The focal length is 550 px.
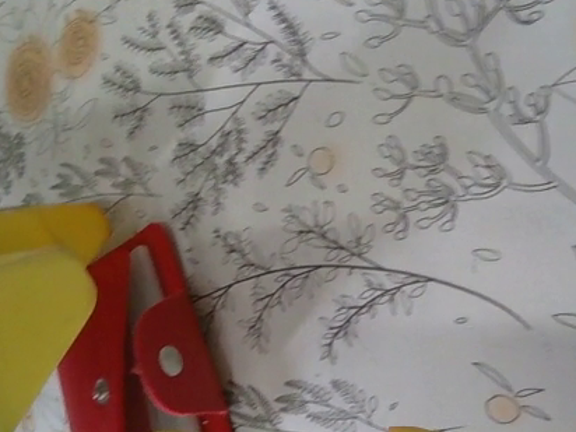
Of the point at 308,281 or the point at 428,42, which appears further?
the point at 308,281

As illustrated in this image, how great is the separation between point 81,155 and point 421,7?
160 mm

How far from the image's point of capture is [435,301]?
15.5cm

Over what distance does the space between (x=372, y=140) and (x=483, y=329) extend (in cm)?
6.3

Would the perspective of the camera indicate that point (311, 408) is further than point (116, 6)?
No

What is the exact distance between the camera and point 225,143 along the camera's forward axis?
19.8 centimetres

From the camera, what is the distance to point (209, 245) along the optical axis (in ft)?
0.66

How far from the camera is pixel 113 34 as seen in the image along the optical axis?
9.13 inches

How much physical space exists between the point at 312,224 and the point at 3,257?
94 mm

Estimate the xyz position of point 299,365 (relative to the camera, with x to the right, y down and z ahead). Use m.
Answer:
(0.004, 0.050, 0.180)

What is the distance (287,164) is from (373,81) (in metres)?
0.04

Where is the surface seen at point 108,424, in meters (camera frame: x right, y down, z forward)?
(-0.065, 0.075, 0.191)

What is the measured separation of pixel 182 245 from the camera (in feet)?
0.69

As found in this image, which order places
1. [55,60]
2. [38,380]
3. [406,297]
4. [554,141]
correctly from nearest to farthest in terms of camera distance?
[38,380] → [554,141] → [406,297] → [55,60]

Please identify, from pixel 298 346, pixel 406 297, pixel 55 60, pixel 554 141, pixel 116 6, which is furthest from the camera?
pixel 55 60

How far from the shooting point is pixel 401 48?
16.1cm

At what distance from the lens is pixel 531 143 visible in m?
0.14

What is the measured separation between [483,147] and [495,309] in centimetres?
4.4

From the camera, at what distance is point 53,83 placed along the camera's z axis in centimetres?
25.7

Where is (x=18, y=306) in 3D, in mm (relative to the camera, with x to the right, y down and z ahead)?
(-52, 18, 103)

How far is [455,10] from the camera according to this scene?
152 mm

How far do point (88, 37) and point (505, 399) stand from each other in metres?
0.22

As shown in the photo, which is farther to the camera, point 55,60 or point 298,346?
point 55,60
